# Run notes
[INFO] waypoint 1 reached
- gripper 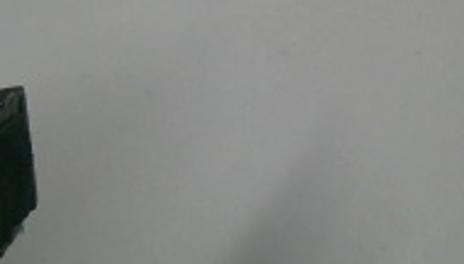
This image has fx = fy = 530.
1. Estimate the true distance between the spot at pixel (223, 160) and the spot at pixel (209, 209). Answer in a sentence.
My estimate is 1.9 centimeters.
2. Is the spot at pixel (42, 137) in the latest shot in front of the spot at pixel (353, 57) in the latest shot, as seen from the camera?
yes
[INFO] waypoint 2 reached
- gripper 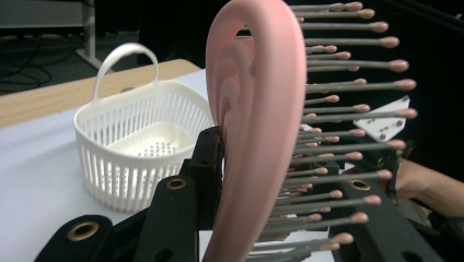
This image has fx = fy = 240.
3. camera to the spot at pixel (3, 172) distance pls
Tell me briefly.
About 26.5 centimeters from the camera.
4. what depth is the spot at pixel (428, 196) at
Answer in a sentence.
Its depth is about 34.6 centimeters.
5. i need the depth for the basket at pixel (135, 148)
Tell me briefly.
Maybe 33.8 centimeters.
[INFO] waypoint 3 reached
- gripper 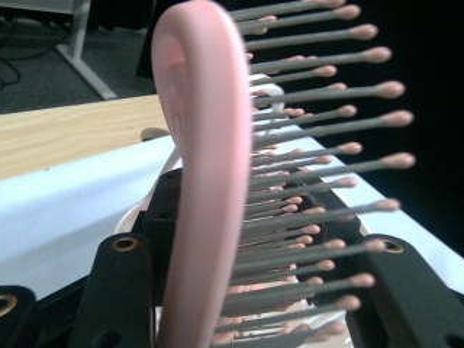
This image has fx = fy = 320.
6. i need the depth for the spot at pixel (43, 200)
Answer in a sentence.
I'd estimate 22.5 centimeters.
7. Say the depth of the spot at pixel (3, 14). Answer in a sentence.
I'd estimate 152.8 centimeters.
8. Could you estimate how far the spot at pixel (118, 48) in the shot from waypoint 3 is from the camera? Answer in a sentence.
The camera is 187.2 centimeters from the spot at pixel (118, 48) in the shot from waypoint 3.
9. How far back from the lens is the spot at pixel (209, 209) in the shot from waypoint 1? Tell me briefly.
18.2 centimeters, roughly.
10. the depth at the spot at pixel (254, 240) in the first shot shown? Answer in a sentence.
Its depth is about 17.8 centimeters.
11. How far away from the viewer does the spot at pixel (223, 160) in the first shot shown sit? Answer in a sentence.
The camera is 19.3 centimeters from the spot at pixel (223, 160) in the first shot shown.
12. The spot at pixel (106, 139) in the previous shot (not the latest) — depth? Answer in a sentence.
That's 29.2 centimeters.
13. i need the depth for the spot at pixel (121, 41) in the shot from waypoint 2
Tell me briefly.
204.8 centimeters from the camera.
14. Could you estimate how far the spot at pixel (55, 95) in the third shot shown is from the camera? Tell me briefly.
Maybe 134.2 centimeters.
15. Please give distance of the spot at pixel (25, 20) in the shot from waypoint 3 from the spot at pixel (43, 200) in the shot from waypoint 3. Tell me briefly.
Around 195.5 centimeters, point to point.
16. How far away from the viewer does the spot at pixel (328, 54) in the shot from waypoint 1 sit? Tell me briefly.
Maybe 22.4 centimeters.
